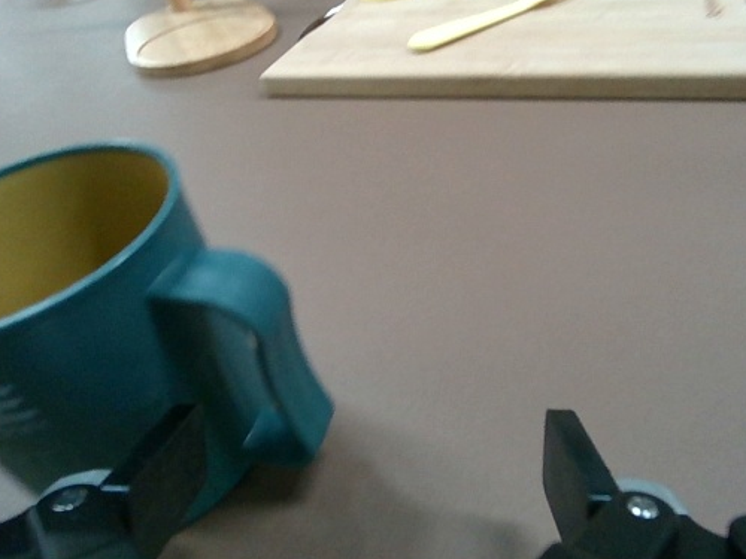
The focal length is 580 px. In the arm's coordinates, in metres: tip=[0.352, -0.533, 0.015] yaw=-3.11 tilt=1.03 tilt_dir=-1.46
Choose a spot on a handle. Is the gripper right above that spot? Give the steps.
Handle: at (236, 357)
Going straight down, the gripper lands at: (389, 483)
Error right in the image ≈ -0.031 m
Error up in the image ≈ 0.005 m
Image right, in the arm's axes = (cos(yaw), sin(yaw)) = (cos(-3.11), sin(-3.11)) = (-1.000, -0.032)
Image up, in the arm's axes = (-sin(yaw), cos(yaw)) = (0.032, -1.000)
Move = error right × image right + error up × image up = -0.031 × (-1.000, -0.032) + 0.005 × (0.032, -1.000) = (0.031, -0.004) m
New position = tip + move = (0.352, -0.533) + (0.031, -0.004) = (0.383, -0.537) m
Distance to move = √(0.031² + (-0.004)²) = 0.031 m
Lined up (within 0.02 m)? 0.031 ≥ 0.02, so no
